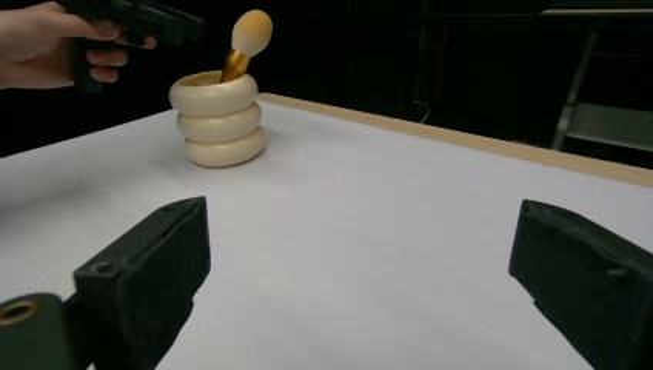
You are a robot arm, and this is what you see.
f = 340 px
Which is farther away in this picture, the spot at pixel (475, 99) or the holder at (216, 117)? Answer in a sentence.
The spot at pixel (475, 99) is more distant.
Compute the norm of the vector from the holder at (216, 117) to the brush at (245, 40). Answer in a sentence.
That's roughly 9.5 cm.
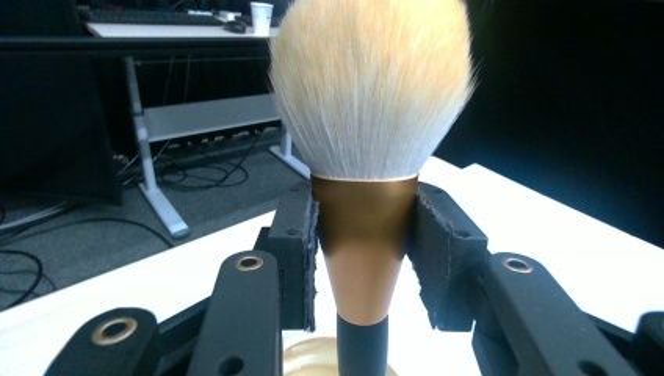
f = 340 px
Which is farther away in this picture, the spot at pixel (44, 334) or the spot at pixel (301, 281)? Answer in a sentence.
The spot at pixel (44, 334) is more distant.
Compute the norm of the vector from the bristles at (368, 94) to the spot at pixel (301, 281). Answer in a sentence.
That's roughly 4.5 cm.
